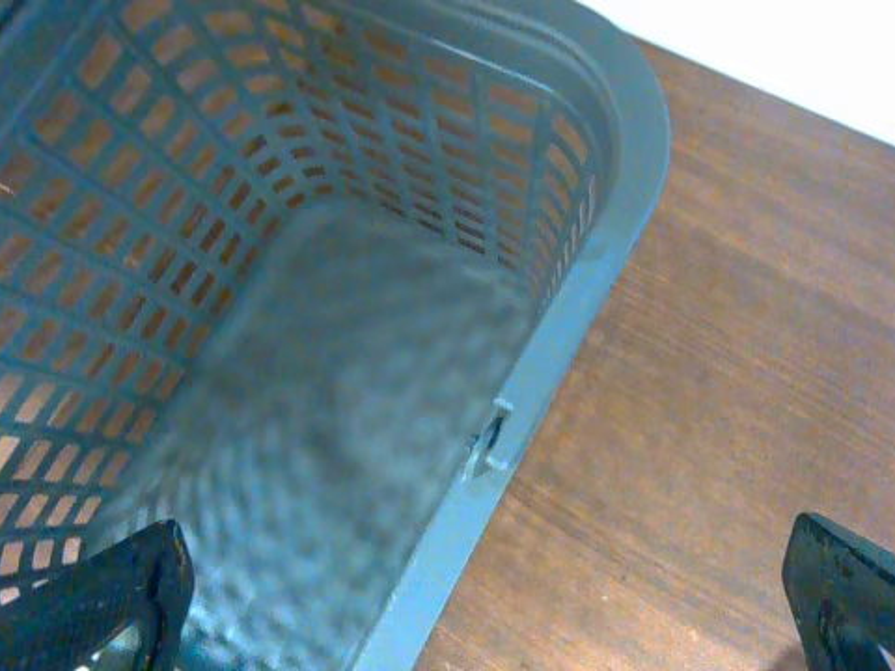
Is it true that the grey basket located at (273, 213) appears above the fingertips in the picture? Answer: Yes.
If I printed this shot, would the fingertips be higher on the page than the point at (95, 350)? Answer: No.
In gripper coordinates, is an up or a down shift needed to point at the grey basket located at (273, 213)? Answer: Down.
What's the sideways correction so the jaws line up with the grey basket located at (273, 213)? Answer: Left: 18cm.
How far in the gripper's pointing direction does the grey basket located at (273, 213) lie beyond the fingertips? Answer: 40cm.
